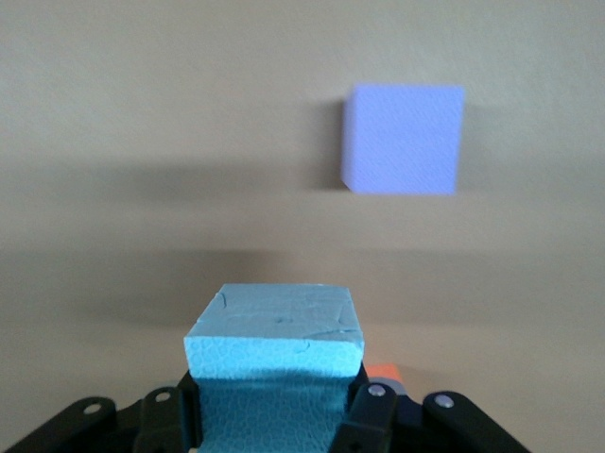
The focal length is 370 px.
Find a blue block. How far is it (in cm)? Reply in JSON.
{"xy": [402, 127], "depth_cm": 18.9}
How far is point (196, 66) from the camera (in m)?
0.242
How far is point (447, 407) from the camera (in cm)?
10.5
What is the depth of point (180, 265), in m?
0.278
